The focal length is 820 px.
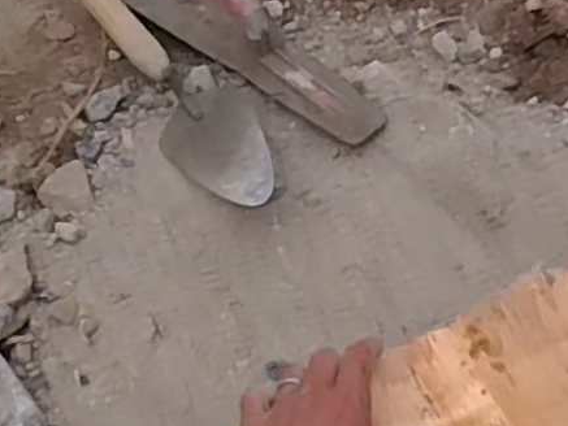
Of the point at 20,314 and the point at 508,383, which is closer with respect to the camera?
the point at 508,383

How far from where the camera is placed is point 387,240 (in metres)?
0.713

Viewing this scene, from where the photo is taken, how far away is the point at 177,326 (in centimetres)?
67.4

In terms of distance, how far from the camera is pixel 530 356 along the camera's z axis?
19.06 inches

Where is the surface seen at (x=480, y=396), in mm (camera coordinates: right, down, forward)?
(121, 113, 516)

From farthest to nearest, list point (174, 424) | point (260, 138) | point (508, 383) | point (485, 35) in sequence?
point (485, 35)
point (260, 138)
point (174, 424)
point (508, 383)

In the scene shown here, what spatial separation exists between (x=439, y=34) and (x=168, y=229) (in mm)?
348

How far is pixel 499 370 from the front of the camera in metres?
0.509

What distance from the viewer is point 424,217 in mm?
732

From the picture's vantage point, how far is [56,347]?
67.2cm

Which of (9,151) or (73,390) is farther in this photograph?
(9,151)

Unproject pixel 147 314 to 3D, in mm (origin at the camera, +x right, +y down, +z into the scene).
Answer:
(-113, 84, 679)

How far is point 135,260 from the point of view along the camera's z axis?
702mm

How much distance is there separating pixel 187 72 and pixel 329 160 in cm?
16.5

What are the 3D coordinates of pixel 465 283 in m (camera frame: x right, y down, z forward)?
(0.152, 0.059, 0.697)

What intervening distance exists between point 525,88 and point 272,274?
0.331 m

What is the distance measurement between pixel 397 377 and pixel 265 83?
1.156ft

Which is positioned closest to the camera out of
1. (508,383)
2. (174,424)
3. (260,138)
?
(508,383)

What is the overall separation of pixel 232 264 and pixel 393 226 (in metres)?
0.144

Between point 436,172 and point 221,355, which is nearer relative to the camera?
point 221,355

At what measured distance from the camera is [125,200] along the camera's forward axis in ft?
2.412

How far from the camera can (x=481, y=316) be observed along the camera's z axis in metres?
0.508

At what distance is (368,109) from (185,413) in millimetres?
323
